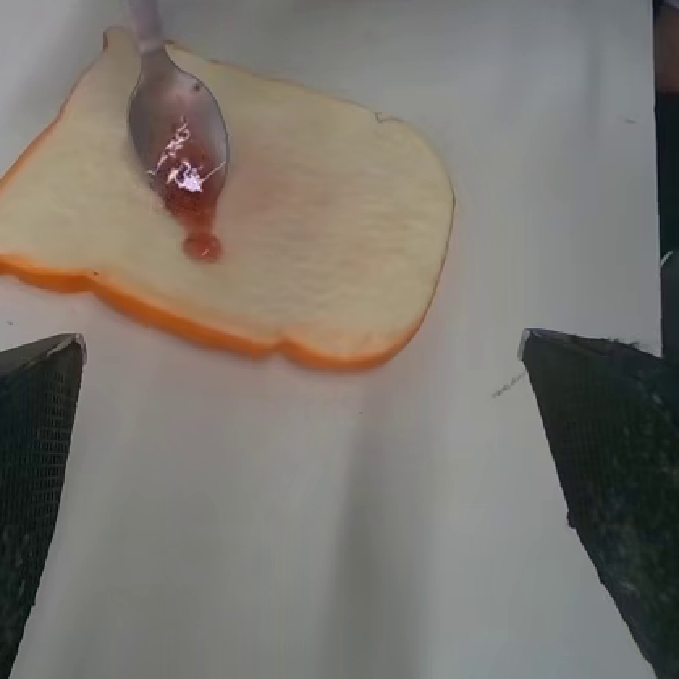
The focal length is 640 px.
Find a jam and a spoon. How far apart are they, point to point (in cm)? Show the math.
Jam: at (185, 170), depth ≈ 19.0 cm
Spoon: at (172, 99), depth ≈ 19.4 cm
Offset across the image ≈ 2.3 cm
Depth offset = 19.4 - 19.0 = 0.4 cm
Straight-line distance = √(offset across the image² + depth offset²) = √(2.3² + 0.4²) = 2.3 cm
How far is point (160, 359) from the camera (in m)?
0.182
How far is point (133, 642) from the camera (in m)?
0.145
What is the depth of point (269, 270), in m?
0.187
